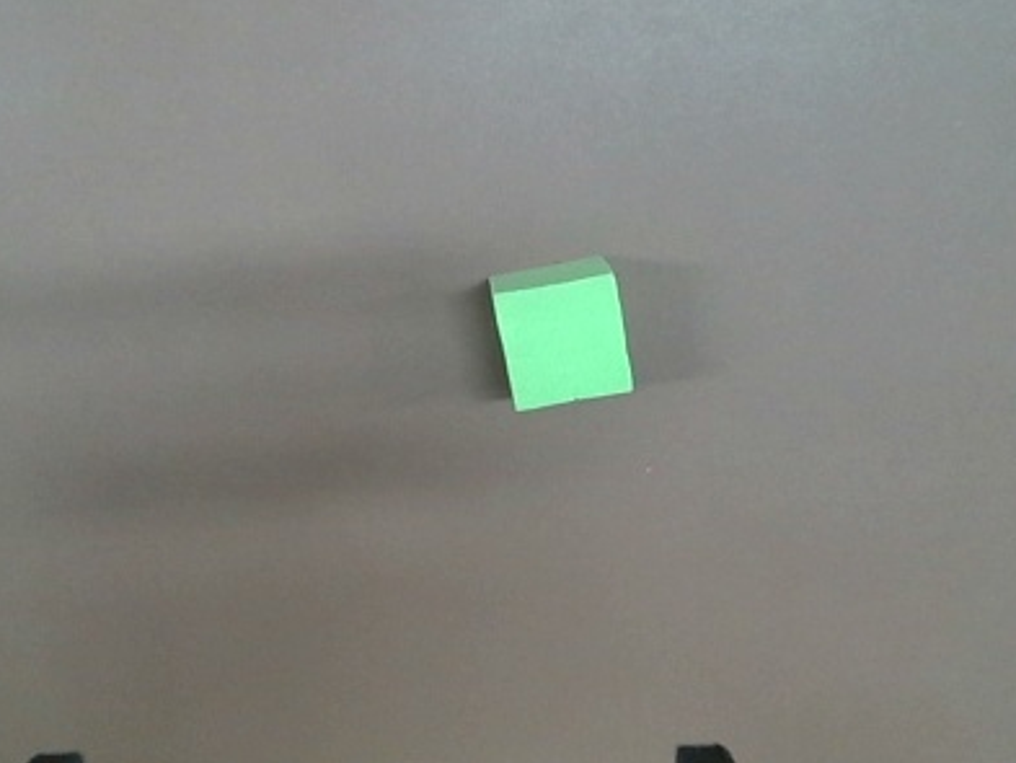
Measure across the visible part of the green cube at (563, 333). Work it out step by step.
Actual span ≈ 5.8 cm
Opposite edges: (503, 345), (623, 322)
Apparent span = sqrt((623 - 503)^2 + (345 - 322)^2) = 122 px
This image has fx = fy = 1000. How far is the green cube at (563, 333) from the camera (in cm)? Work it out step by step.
Distance = focal length * actual span / apparent span = 1000 * 5.8 / 122 = 47.5 cm
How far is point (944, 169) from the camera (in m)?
0.507
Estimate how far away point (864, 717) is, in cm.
60.0
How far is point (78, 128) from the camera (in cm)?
52.3
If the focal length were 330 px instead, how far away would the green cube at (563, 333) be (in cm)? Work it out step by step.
Distance = focal length * actual span / apparent span = 330 * 5.8 / 122 = 15.7 cm
